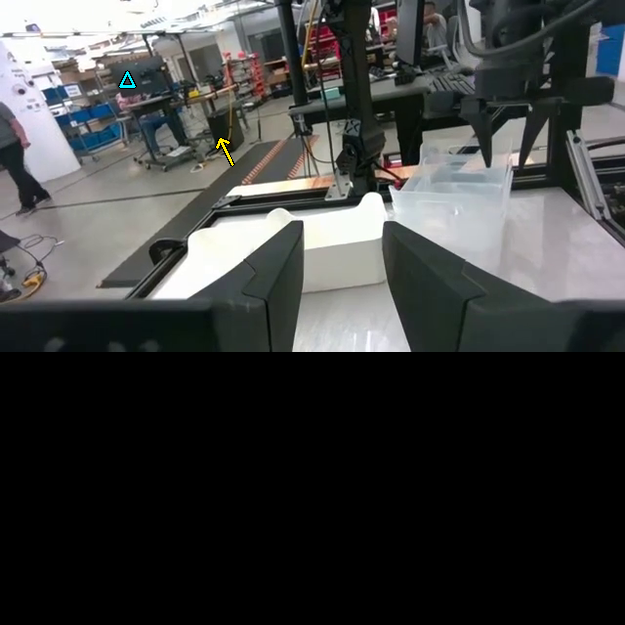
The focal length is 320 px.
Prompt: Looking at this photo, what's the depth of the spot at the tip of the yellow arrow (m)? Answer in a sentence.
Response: From the lens, the spot at the tip of the yellow arrow is about 4.55 m away.

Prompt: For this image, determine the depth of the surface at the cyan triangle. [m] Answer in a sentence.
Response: From the viewpoint of this photo, the surface at the cyan triangle is 4.11 m away.

